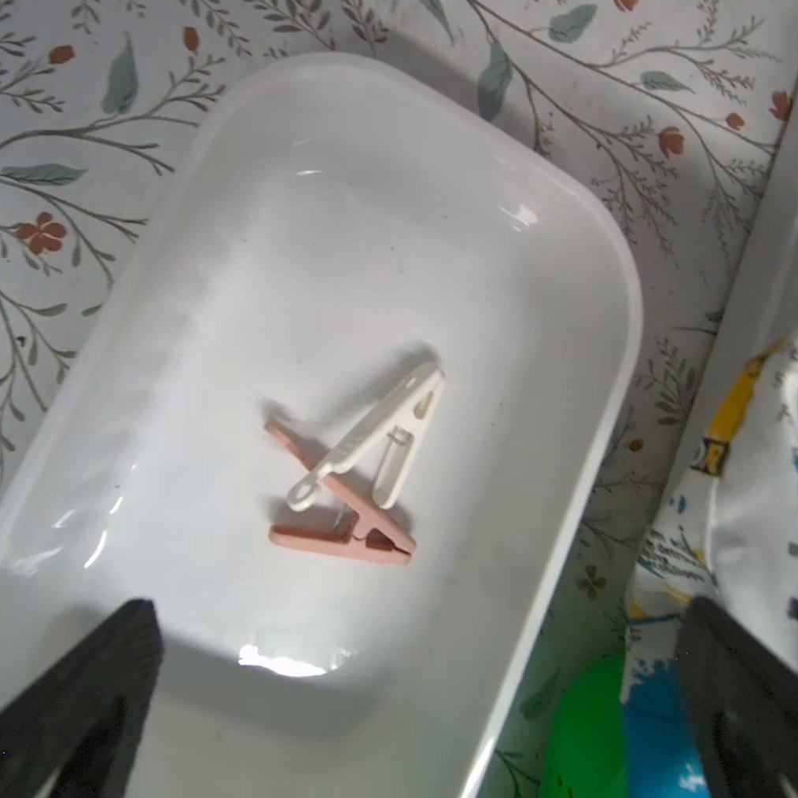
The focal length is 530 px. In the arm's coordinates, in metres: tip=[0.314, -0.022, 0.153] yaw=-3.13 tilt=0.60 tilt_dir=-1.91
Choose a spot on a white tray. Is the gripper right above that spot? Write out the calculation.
White tray: pixel (601, 247)
Where the gripper would land: (347, 489)
Gap right in the image ≈ 0.087 m
Gap up in the image ≈ 0.086 m
Image right, in the arm's axes = (cos(yaw), sin(yaw)) = (cos(-3.13), sin(-3.13)) = (-1.000, -0.012)
Image up, in the arm's axes = (-sin(yaw), cos(yaw)) = (0.012, -1.000)
Move = gap right × image right + gap up × image up = 0.087 × (-1.000, -0.012) + 0.086 × (0.012, -1.000) = (-0.086, -0.087) m
Target = tip + move = (0.314, -0.022) + (-0.086, -0.087) = (0.228, -0.109) m
Length of the move = √((-0.086)² + (-0.087)²) = 0.122 m
Lined up (within 0.02 m)? 0.122 ≥ 0.02, so no
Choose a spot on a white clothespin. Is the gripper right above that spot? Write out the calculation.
White clothespin: pixel (371, 428)
Where the gripper would land: (347, 489)
Gap right in the image ≈ 0.008 m
Gap up in the image ≈ 0.024 m
Image right, in the arm's axes = (cos(yaw), sin(yaw)) = (cos(-3.13), sin(-3.13)) = (-1.000, -0.012)
Image up, in the arm's axes = (-sin(yaw), cos(yaw)) = (0.012, -1.000)
Move = gap right × image right + gap up × image up = 0.008 × (-1.000, -0.012) + 0.024 × (0.012, -1.000) = (-0.008, -0.024) m
Target = tip + move = (0.314, -0.022) + (-0.008, -0.024) = (0.306, -0.046) m
Length of the move = √((-0.008)² + (-0.024)²) = 0.025 m
Lined up (within 0.02 m)? 0.025 ≥ 0.02, so no
